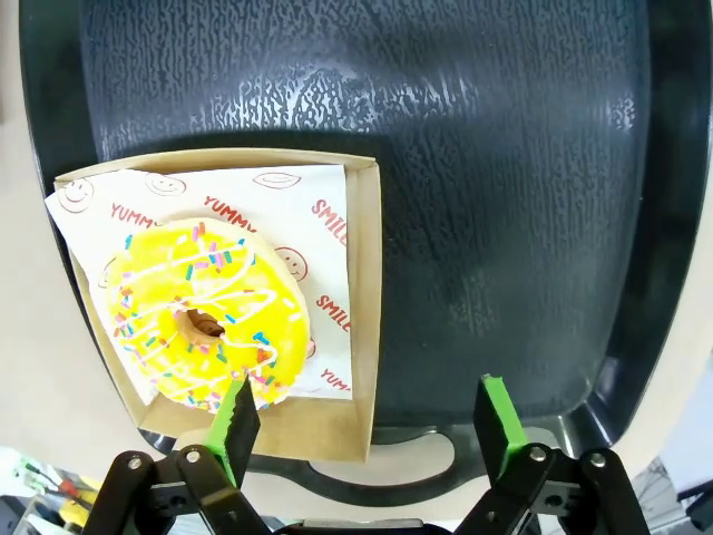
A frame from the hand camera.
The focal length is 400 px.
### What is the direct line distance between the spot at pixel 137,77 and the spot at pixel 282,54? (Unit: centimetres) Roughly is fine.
6 cm

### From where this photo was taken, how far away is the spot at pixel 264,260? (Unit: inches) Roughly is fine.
5 in

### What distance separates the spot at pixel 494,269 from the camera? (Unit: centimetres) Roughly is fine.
17 cm

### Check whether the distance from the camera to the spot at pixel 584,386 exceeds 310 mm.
No

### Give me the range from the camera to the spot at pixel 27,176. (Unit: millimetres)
163 mm

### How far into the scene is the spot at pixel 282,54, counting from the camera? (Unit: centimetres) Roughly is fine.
13 cm

